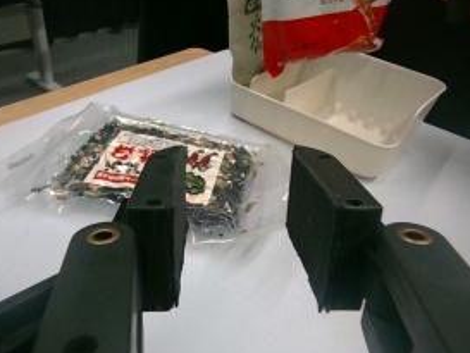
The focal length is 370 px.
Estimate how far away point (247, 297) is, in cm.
28.9
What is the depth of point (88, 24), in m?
2.391
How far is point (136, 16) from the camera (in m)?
2.632
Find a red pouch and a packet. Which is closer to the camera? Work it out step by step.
Red pouch: pixel (322, 21), depth ≈ 40.9 cm
Packet: pixel (81, 164), depth ≈ 36.6 cm
Comparison: 36.6 < 40.9
Closer to the camera: packet
